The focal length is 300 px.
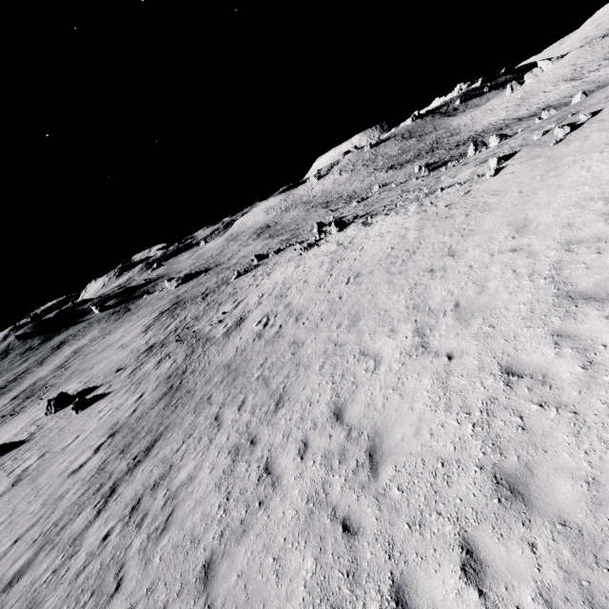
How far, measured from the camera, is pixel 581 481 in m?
3.98

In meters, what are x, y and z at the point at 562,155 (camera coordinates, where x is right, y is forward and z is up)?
(9.68, 11.41, 5.58)

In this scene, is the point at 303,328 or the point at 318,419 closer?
the point at 318,419

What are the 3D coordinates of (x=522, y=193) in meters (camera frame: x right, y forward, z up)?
(7.93, 11.06, 4.03)

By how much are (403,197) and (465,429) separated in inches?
956

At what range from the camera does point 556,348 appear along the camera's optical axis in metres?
5.62

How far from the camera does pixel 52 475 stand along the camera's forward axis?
45.9ft

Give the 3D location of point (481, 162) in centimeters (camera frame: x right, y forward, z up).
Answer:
(1096, 1880, 878)

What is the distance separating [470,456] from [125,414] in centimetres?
1693

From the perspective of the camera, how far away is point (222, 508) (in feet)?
23.8

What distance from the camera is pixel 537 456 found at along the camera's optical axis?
4496 mm

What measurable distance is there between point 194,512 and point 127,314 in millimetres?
71219

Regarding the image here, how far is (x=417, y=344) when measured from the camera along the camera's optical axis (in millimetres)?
8102

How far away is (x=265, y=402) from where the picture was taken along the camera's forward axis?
10141mm

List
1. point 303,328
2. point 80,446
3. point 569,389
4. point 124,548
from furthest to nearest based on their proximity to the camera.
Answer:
point 80,446 > point 303,328 > point 124,548 > point 569,389

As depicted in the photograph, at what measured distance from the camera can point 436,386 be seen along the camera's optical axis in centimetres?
663

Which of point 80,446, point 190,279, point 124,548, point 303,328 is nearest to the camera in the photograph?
point 124,548

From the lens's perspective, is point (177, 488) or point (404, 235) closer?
point (177, 488)

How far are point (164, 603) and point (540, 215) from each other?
1355cm

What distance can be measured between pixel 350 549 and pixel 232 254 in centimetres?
7481

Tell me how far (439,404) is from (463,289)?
4013mm

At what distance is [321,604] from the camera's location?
4582 mm
